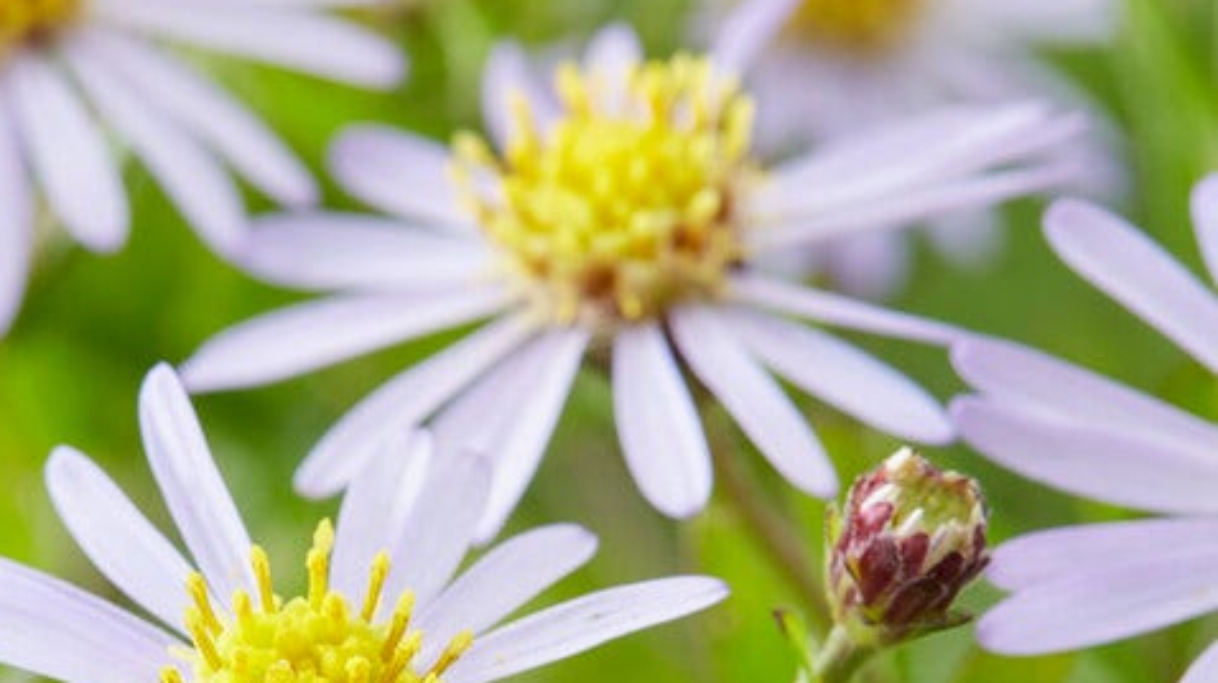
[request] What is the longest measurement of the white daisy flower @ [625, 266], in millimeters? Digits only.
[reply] 40
